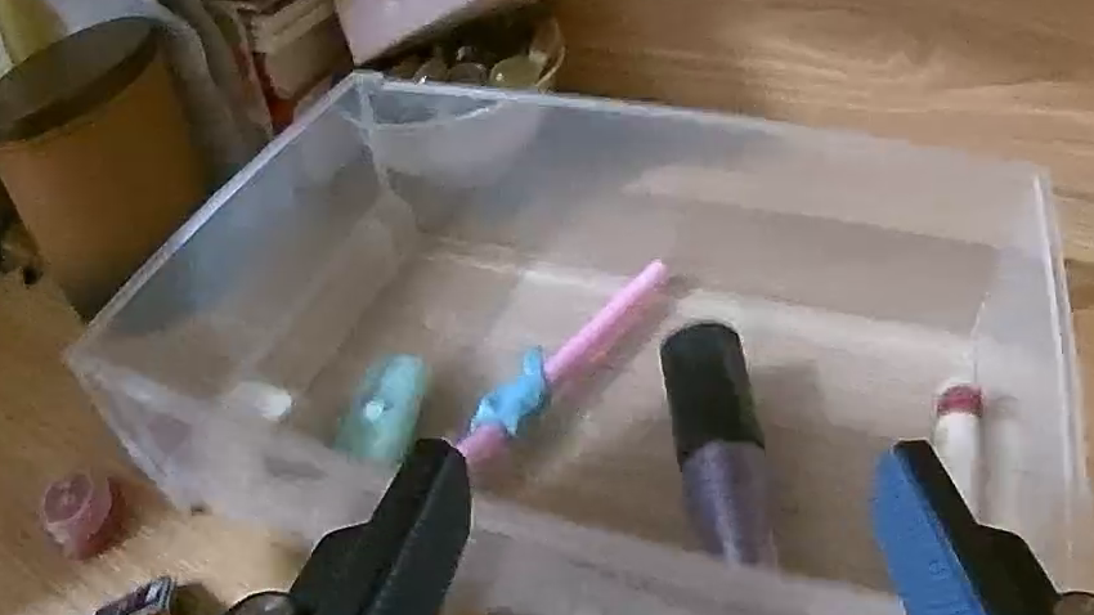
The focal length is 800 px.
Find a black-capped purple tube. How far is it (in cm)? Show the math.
Location: (722, 438)
Edge pixels: (676, 454), (764, 438)
Span in the image = √((764 - 676)² + (454 - 438)²) = 89 px
True span ≈ 2.5 cm
Depth = focal length × true span / span in the image = 800 × 2.5 / 89 = 22.5 cm
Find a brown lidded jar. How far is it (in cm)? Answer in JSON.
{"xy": [92, 153], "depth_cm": 24.2}
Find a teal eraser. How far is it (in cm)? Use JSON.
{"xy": [384, 408], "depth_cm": 24.2}
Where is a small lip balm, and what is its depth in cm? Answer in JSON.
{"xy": [960, 418], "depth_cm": 23.3}
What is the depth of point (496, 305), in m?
0.30
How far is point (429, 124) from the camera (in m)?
0.29
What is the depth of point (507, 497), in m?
0.24
